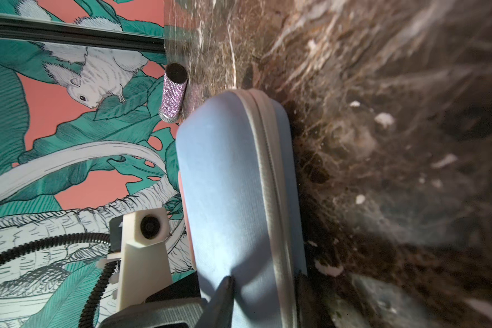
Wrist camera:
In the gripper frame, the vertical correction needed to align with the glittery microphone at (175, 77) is 0.08 metres up.
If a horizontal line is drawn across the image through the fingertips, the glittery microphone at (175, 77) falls above it.
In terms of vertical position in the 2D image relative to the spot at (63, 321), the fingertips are further up.
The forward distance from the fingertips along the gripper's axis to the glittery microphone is 0.30 metres.
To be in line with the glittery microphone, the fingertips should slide 0.16 metres to the left.
